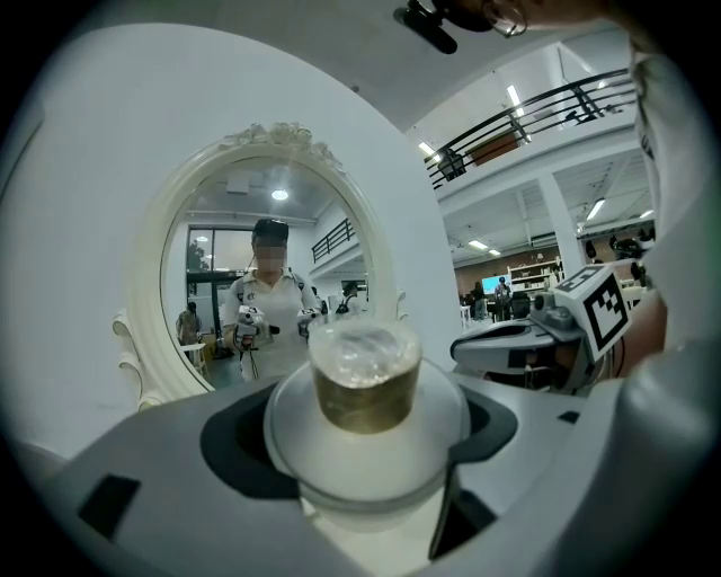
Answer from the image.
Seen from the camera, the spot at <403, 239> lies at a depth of 538 mm.
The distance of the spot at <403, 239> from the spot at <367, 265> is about 173 mm.
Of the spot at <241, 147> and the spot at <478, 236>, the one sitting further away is the spot at <478, 236>.
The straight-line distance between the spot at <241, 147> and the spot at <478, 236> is 4653 mm.
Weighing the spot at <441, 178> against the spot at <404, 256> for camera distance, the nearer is the spot at <404, 256>.
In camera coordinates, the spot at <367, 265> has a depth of 464 mm.
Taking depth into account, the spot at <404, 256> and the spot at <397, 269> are 73 mm apart.
